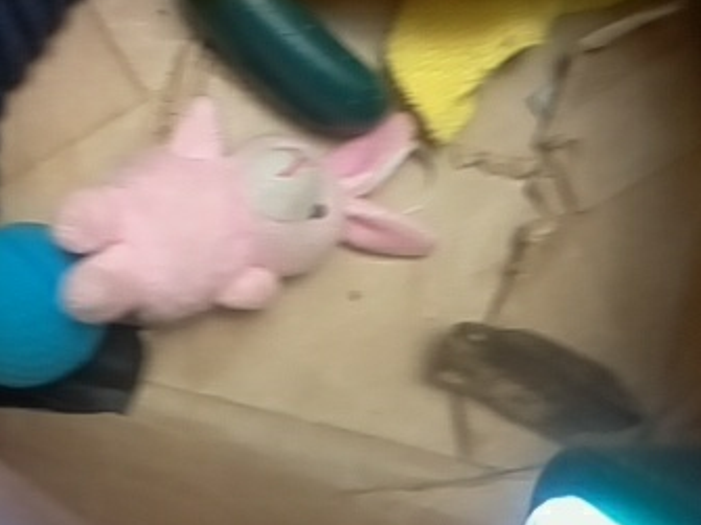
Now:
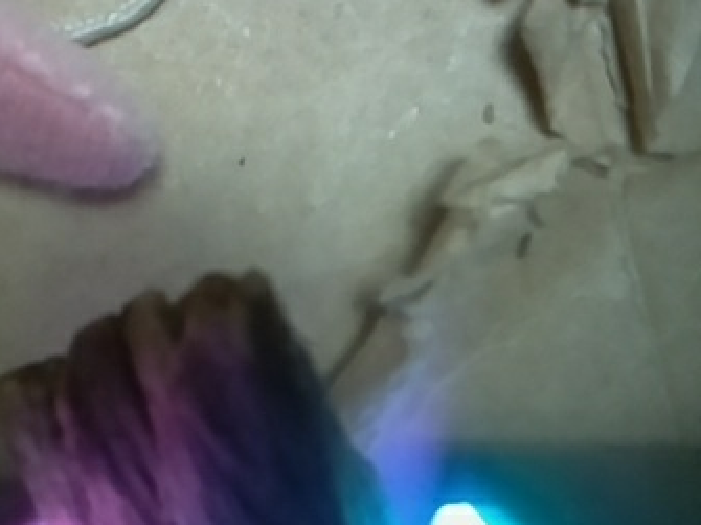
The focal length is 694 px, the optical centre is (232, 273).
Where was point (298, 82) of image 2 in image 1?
[471, 214]
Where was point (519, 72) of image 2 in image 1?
[533, 197]
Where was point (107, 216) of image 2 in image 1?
[426, 262]
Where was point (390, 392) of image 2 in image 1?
[516, 296]
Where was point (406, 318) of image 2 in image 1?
[516, 274]
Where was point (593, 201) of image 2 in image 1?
[563, 229]
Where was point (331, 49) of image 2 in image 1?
[479, 202]
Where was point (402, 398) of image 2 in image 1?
[520, 297]
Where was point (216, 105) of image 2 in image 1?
[450, 225]
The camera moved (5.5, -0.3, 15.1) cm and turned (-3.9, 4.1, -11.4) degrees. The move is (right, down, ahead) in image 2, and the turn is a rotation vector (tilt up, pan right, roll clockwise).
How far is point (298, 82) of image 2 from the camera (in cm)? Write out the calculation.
In image 1: (471, 214)
Lens distortion: small
Without the rotation = (471, 214) rotated by (3.9, -4.1, 11.4) degrees = (430, 211)
Parallax in x = 430 - 298 = 132 px
Pixels from centre = 430 - 232 = 198 px
Depth = (focal length * move right - pixels from centre * move ahead) / parallax = (694 * 5.5 - 198 * 15.1) / 132 = (3817 - 2989.8) / 132 = 827.2 / 132 = 6.3 cm
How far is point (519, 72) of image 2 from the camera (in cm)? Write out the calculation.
In image 1: (533, 197)
Lens distortion: small
Without the rotation = (533, 197) rotated by (3.9, -4.1, 11.4) degrees = (491, 207)
Parallax in y = 207 - 72 = 135 px
Pixels from centre = 207 - 273 = -66 px
Depth = (focal length * move down - pixels from centre * move ahead) / parallax = (694 * (-0.3) - (-66) * 15.1) / 135 = (-208.2 - (-996.6)) / 135 = 788.4 / 135 = 5.8 cm
